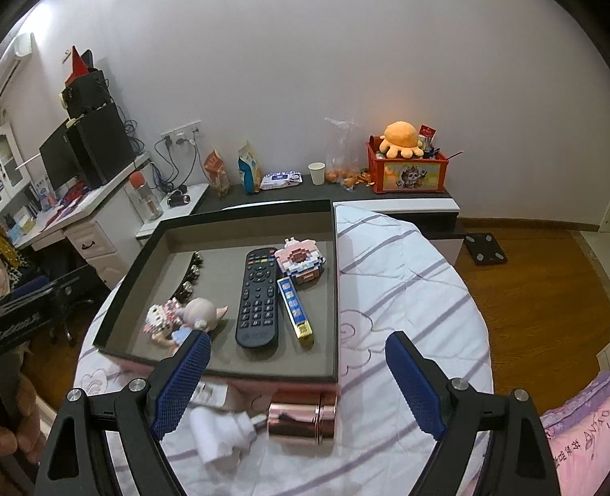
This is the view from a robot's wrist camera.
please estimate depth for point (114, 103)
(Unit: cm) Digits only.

82.4

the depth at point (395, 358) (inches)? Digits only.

3.8

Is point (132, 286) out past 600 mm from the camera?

no

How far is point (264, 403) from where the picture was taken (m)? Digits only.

0.199

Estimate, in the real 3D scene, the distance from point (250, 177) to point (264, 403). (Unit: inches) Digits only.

39.8

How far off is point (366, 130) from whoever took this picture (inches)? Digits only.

40.8

